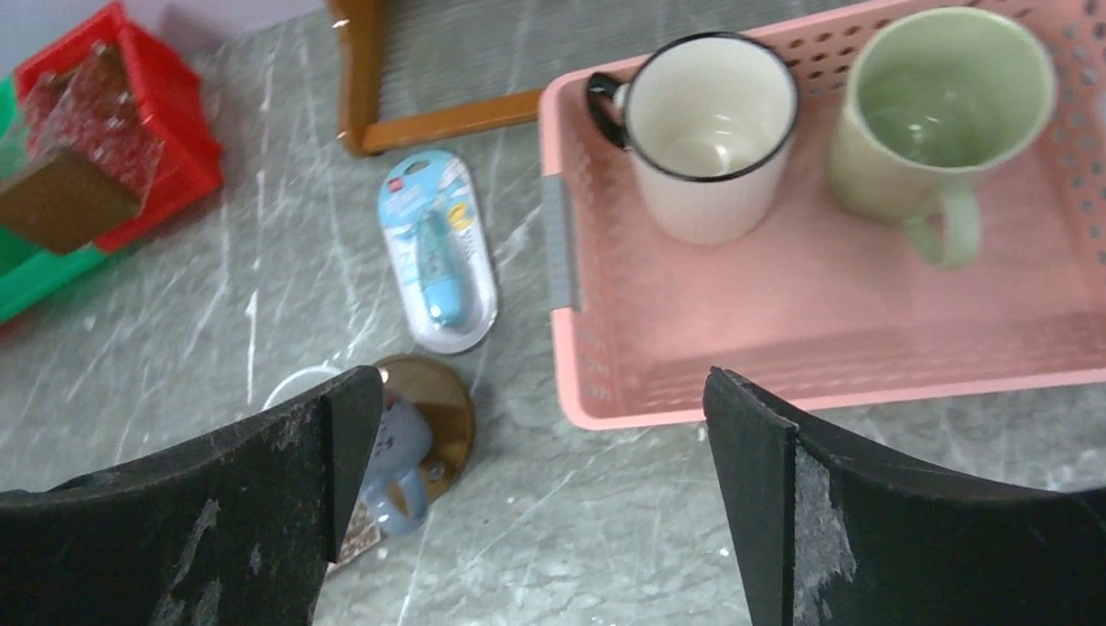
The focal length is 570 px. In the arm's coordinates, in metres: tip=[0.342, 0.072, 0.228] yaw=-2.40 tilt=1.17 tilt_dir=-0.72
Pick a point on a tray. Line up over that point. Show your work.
Tray: at (811, 307)
Where the gripper would land: (625, 424)
Offset right in the image: about 0.104 m
Offset up in the image: about 0.074 m
Image right, in the arm's axes = (cos(yaw), sin(yaw)) = (cos(-2.40), sin(-2.40)) = (-0.737, -0.675)
Image up, in the arm's axes = (-sin(yaw), cos(yaw)) = (0.675, -0.737)
Move = offset right * image right + offset up * image up = 0.104 * (-0.737, -0.675) + 0.074 * (0.675, -0.737) = (-0.027, -0.125) m
Goal = tip + move = (0.342, 0.072) + (-0.027, -0.125) = (0.315, -0.053) m
Length of the move = sqrt((-0.027)^2 + (-0.125)^2) = 0.128 m
Already lined up (within 0.02 m)? 0.128 >= 0.02, so no
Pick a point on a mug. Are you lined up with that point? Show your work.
Mug: at (708, 101)
Where the gripper would land: (625, 424)
Offset right in the image: about 0.053 m
Offset up in the image: about 0.191 m
Image right, in the arm's axes = (cos(yaw), sin(yaw)) = (cos(-2.40), sin(-2.40)) = (-0.737, -0.675)
Image up, in the arm's axes = (-sin(yaw), cos(yaw)) = (0.675, -0.737)
Move = offset right * image right + offset up * image up = 0.053 * (-0.737, -0.675) + 0.191 * (0.675, -0.737) = (0.090, -0.177) m
Goal = tip + move = (0.342, 0.072) + (0.090, -0.177) = (0.432, -0.105) m
Length of the move = sqrt(0.090^2 + (-0.177)^2) = 0.199 m
Lined up (within 0.02 m)? 0.199 >= 0.02, so no
